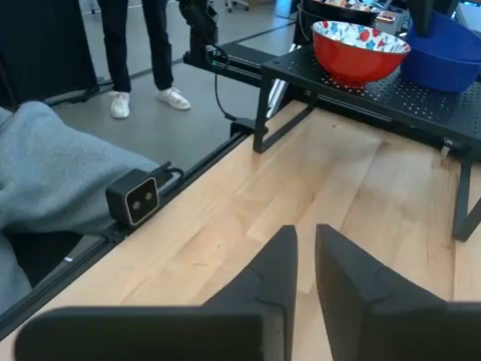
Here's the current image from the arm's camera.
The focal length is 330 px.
Is a left pan the correct fix for the reddish bowl at pixel <361, 53> being off-centre? Answer: No.
If the camera rolled a half turn around its lens axis, which side of the image would the reddish bowl at pixel <361, 53> be on, left or right? Answer: Left.
